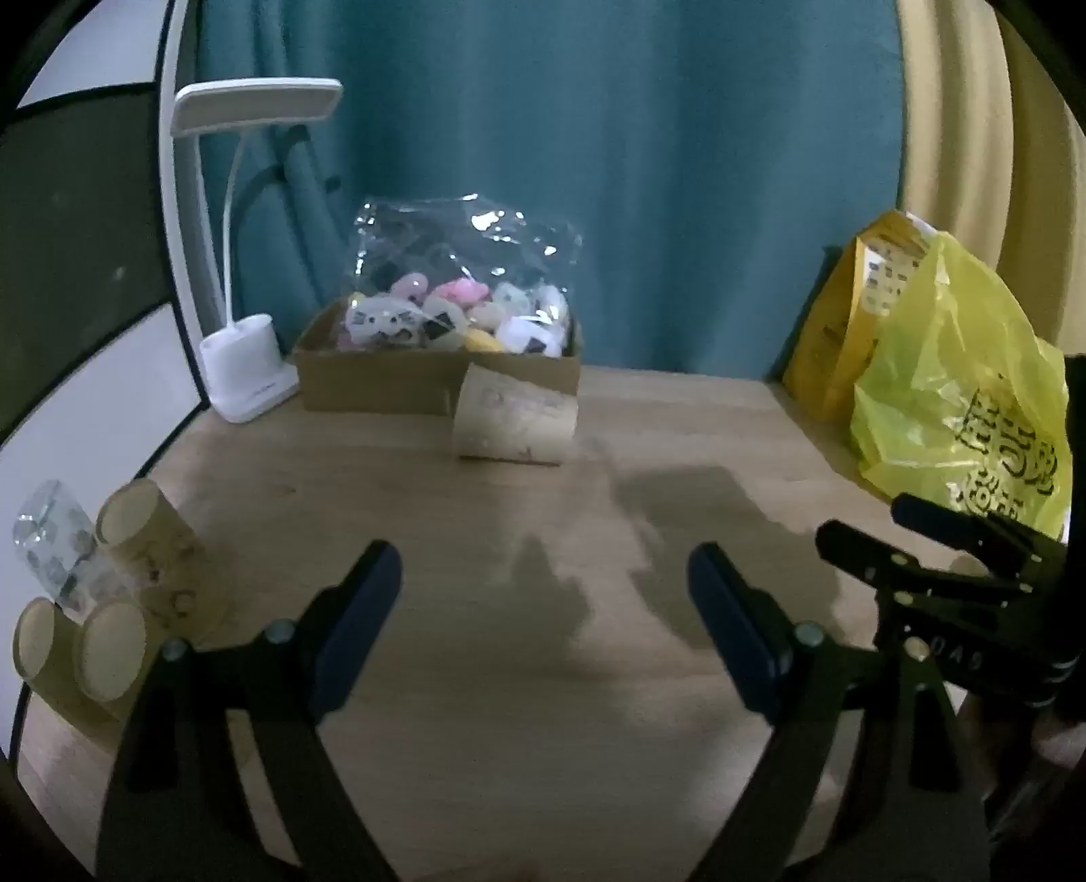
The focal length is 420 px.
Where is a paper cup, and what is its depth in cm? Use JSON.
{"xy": [507, 418], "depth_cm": 28.4}
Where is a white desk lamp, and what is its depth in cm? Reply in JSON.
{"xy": [250, 378], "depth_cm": 35.7}
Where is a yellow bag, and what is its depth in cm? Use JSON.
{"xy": [835, 344], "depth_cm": 35.8}
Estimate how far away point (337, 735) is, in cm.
14.8
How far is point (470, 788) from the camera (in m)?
0.14
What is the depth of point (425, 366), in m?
0.33
